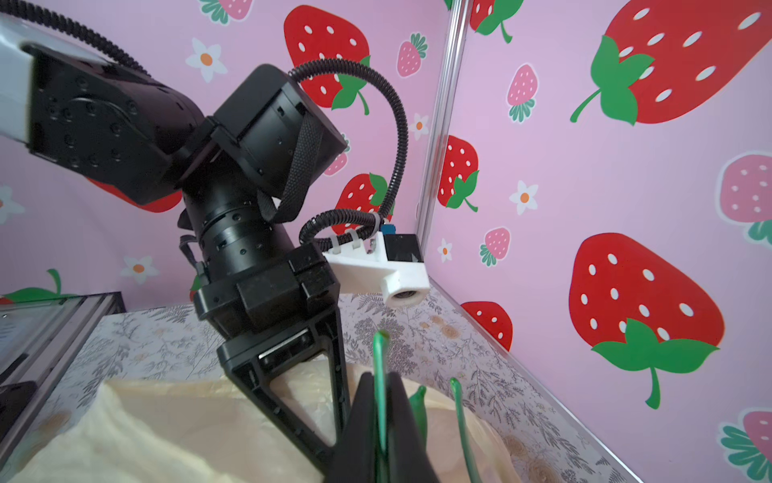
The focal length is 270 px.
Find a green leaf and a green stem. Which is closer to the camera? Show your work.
Green leaf: at (682, 354), depth ≈ 34.3 cm
Green stem: at (575, 116), depth ≈ 44.5 cm
Compare the depths: 34.3 < 44.5
Closer to the camera: green leaf
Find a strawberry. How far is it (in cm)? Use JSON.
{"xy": [690, 42], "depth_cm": 32.7}
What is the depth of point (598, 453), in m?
0.39
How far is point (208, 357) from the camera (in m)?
0.46
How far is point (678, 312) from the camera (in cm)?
34.5
